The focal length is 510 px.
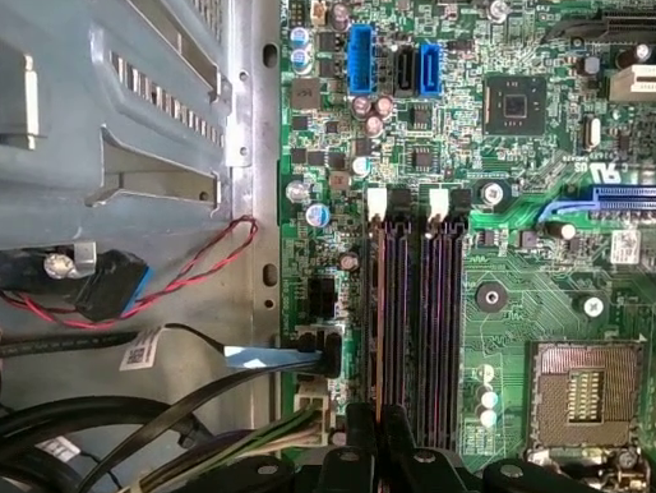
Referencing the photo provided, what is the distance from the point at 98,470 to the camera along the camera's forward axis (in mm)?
159

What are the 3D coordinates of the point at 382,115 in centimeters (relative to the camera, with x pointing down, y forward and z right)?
(-4.6, 17.8, 1.9)

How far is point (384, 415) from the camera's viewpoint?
5.94 inches

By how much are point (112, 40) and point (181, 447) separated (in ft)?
0.548

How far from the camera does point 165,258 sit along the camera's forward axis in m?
0.199

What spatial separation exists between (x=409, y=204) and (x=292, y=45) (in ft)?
0.236

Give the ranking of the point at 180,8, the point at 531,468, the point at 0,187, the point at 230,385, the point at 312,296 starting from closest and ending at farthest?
the point at 0,187, the point at 531,468, the point at 180,8, the point at 230,385, the point at 312,296

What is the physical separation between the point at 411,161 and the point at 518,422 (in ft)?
0.358

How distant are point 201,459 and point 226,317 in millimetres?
70

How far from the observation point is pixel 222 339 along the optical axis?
0.667ft

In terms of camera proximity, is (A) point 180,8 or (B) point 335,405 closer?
(A) point 180,8

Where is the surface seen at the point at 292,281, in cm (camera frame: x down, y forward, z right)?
(1.3, 19.0, -1.3)

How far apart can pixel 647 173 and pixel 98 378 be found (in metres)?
0.229

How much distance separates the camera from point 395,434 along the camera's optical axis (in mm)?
134

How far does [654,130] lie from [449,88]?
0.079 m

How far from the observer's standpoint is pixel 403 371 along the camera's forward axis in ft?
0.610

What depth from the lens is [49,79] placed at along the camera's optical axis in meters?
0.068

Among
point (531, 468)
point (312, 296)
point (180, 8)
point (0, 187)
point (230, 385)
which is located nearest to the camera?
point (0, 187)

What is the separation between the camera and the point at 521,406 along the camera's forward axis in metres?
0.192

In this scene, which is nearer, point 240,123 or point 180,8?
point 180,8

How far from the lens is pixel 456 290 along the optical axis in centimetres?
18.4

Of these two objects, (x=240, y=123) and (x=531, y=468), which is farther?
(x=240, y=123)

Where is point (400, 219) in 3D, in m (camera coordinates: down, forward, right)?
(-0.009, 0.173, 0.025)
